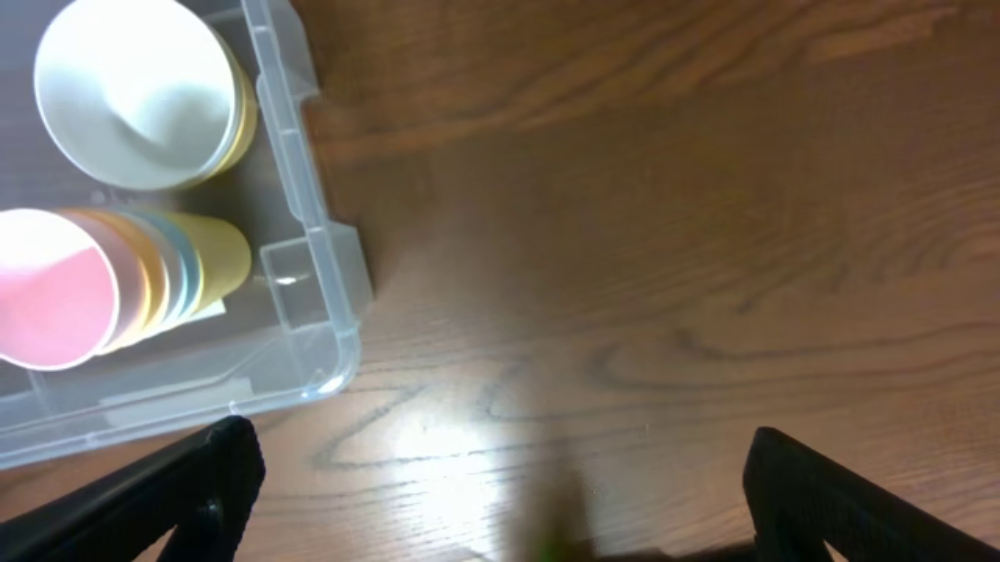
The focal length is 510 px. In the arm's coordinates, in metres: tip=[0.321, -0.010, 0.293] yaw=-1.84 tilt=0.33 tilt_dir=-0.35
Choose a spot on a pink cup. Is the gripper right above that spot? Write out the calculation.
Pink cup: at (60, 303)
Where the gripper would land: (486, 283)
Gap right in the picture ~ -0.204 m
Gap up in the picture ~ 0.008 m, after correcting for the viewing angle (in raw pixels, the point is below the landing spot)
Picture right, in the arm's axes = (cos(yaw), sin(yaw)) = (cos(-1.84), sin(-1.84)) = (-0.266, -0.964)
Picture up, in the arm's axes = (-sin(yaw), cos(yaw)) = (0.964, -0.266)
Move = gap right * picture right + gap up * picture up = -0.204 * (-0.266, -0.964) + 0.008 * (0.964, -0.266) = (0.062, 0.195) m
Target = tip + move = (0.321, -0.010) + (0.062, 0.195) = (0.383, 0.185) m
Distance to move = sqrt(0.062**2 + 0.195**2) = 0.205 m
Lined up (within 0.02 m)? 0.205 >= 0.02, so no
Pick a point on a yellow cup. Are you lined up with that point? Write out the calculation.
Yellow cup: at (216, 239)
Where the gripper would land: (486, 283)
Gap right in the picture ~ -0.180 m
Gap up in the picture ~ 0.036 m
Picture right, in the arm's axes = (cos(yaw), sin(yaw)) = (cos(-1.84), sin(-1.84)) = (-0.266, -0.964)
Picture up, in the arm's axes = (-sin(yaw), cos(yaw)) = (0.964, -0.266)
Move = gap right * picture right + gap up * picture up = -0.180 * (-0.266, -0.964) + 0.036 * (0.964, -0.266) = (0.083, 0.164) m
Target = tip + move = (0.321, -0.010) + (0.083, 0.164) = (0.404, 0.154) m
Distance to move = sqrt(0.083**2 + 0.164**2) = 0.184 m
Lined up (within 0.02 m)? 0.184 >= 0.02, so no
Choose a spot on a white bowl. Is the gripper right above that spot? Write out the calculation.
White bowl: at (136, 78)
Where the gripper would land: (486, 283)
Gap right in the picture ~ -0.242 m
Gap up in the picture ~ 0.146 m
Picture right, in the arm's axes = (cos(yaw), sin(yaw)) = (cos(-1.84), sin(-1.84)) = (-0.266, -0.964)
Picture up, in the arm's axes = (-sin(yaw), cos(yaw)) = (0.964, -0.266)
Move = gap right * picture right + gap up * picture up = -0.242 * (-0.266, -0.964) + 0.146 * (0.964, -0.266) = (0.205, 0.194) m
Target = tip + move = (0.321, -0.010) + (0.205, 0.194) = (0.526, 0.184) m
Distance to move = sqrt(0.205**2 + 0.194**2) = 0.282 m
Lined up (within 0.02 m)? 0.282 >= 0.02, so no
